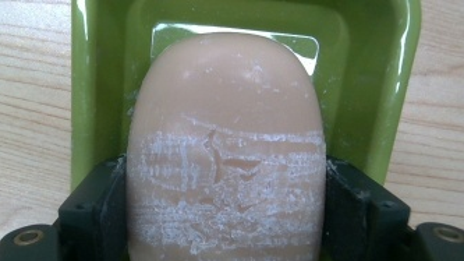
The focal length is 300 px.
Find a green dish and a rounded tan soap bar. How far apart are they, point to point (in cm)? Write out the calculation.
Green dish: pixel (351, 38), depth ≈ 10.3 cm
Rounded tan soap bar: pixel (226, 148), depth ≈ 7.0 cm
Gap in the image plane ≈ 6.1 cm
Depth gap = 10.3 - 7.0 = 3.3 cm
Straight-line distance = sqrt(gap in the image plane^2 + depth gap^2) = sqrt(6.1^2 + 3.3^2) = 6.9 cm
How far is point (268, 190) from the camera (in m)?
0.07
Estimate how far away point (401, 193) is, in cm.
12.4
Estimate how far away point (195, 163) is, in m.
0.07
